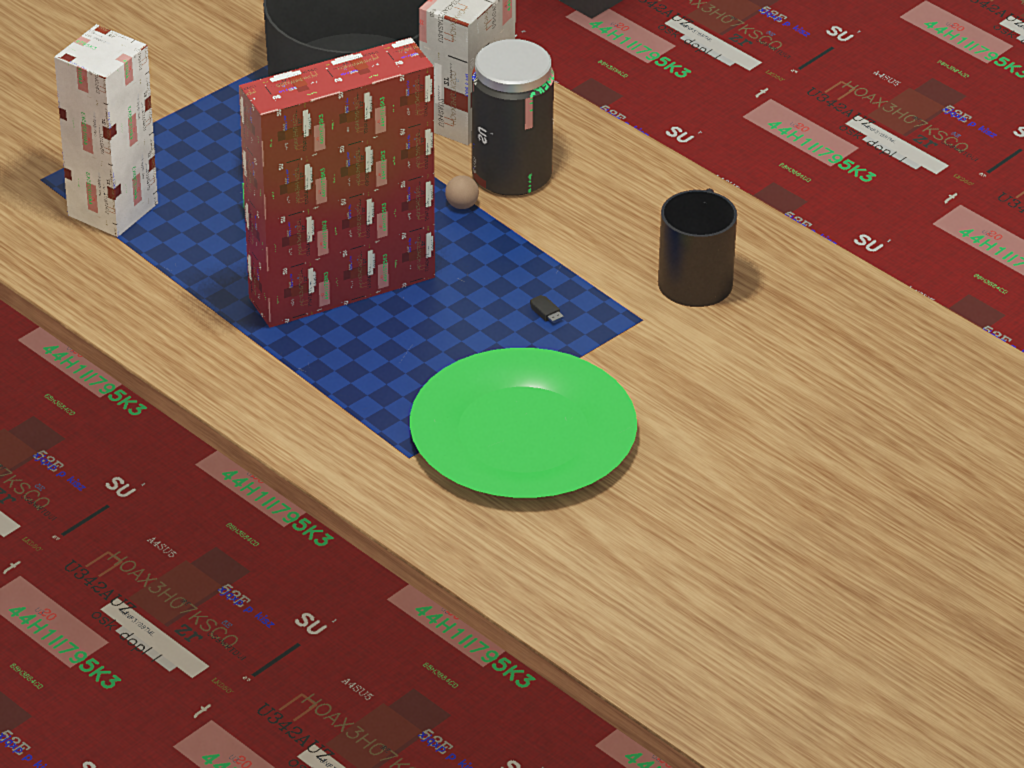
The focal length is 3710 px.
the box @ x=106, y=129 depth (meters): 3.88
the mug @ x=697, y=248 camera distance (meters): 3.84
the plate @ x=523, y=422 z distance from camera (meters): 3.74
nearer of the spot at pixel x=895, y=651 and the spot at pixel x=248, y=35: spot at pixel x=895, y=651
camera range to the spot at pixel x=949, y=593 (meters): 3.56
the spot at pixel x=299, y=99 depth from viewpoint (meters): 3.69
